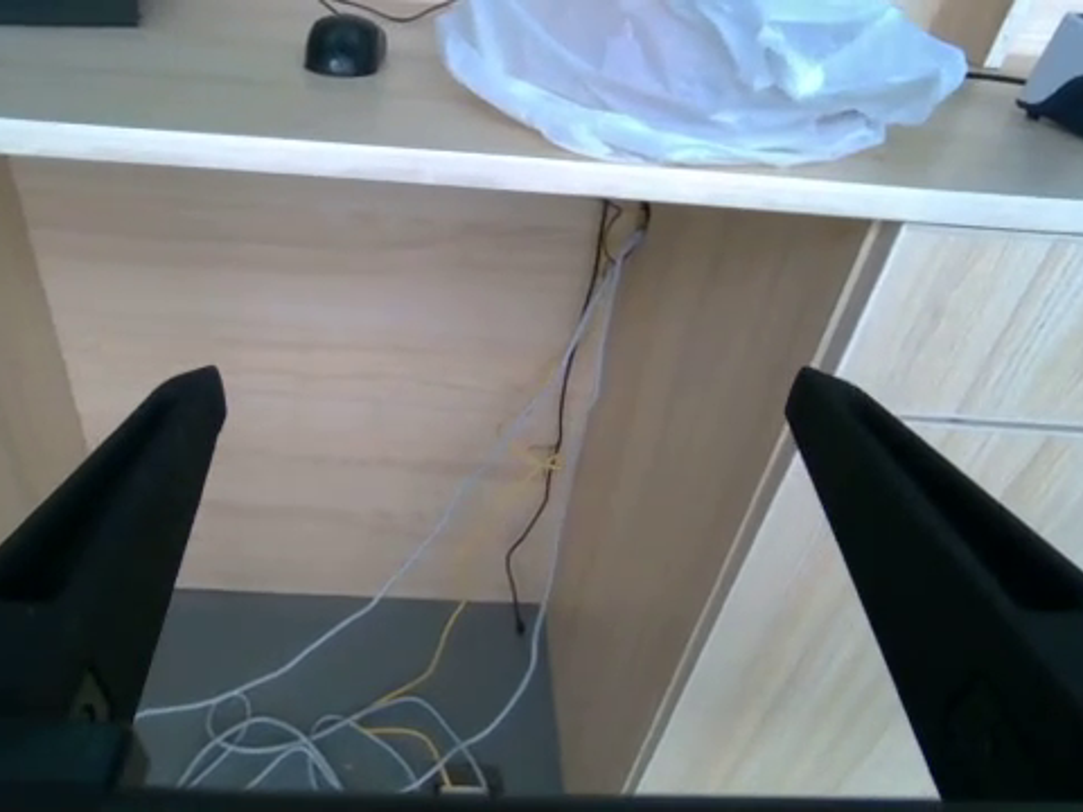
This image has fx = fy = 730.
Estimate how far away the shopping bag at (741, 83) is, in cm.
34.5
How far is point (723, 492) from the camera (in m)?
0.571
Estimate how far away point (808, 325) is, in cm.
45.9
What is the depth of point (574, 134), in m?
0.367
